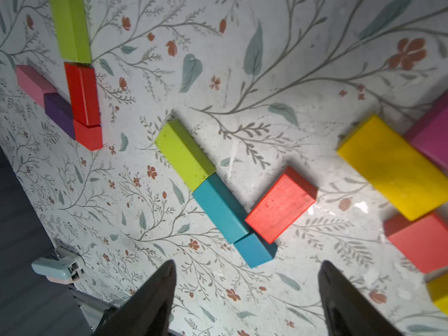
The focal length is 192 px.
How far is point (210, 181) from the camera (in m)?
0.175
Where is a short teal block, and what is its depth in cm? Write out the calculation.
Position in the image: (254, 250)
Edges: (248, 234), (266, 262)
Size in the image = sqrt((266 - 248)**2 + (262 - 234)**2) = 33 px
Real size ~ 2.9 cm
Depth = focal length * real size / size in the image = 192 * 2.9 / 33 = 16.9 cm
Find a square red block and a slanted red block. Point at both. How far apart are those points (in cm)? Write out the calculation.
Square red block: pixel (429, 242), depth ~ 11.5 cm
Slanted red block: pixel (281, 203), depth ~ 15.0 cm
Gap in the image plane ~ 8.4 cm
Depth gap = 15.0 - 11.5 = 3.5 cm
Total distance = sqrt(gap in the image plane**2 + depth gap**2) = sqrt(8.4**2 + 3.5**2) = 9.1 cm
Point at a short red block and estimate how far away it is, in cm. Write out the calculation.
Position in the image: (87, 136)
Edges: (75, 136), (102, 134)
Size in the image = sqrt((102 - 75)**2 + (136 - 134)**2) = 27 px
Real size ~ 3.3 cm
Depth = focal length * real size / size in the image = 192 * 3.3 / 27 = 23.5 cm
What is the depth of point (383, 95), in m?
0.115
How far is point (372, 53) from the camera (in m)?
0.111
